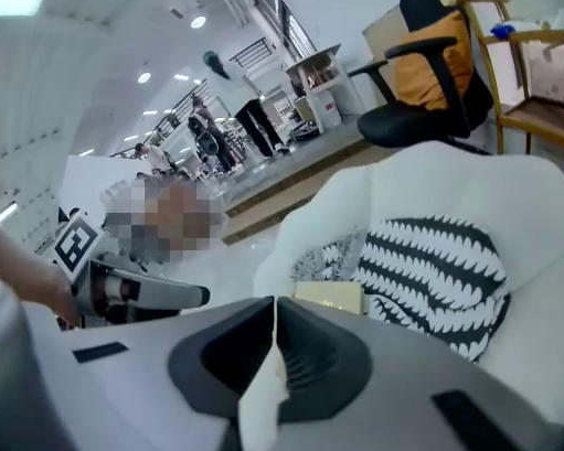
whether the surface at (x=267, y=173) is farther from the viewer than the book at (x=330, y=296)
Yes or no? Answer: Yes.
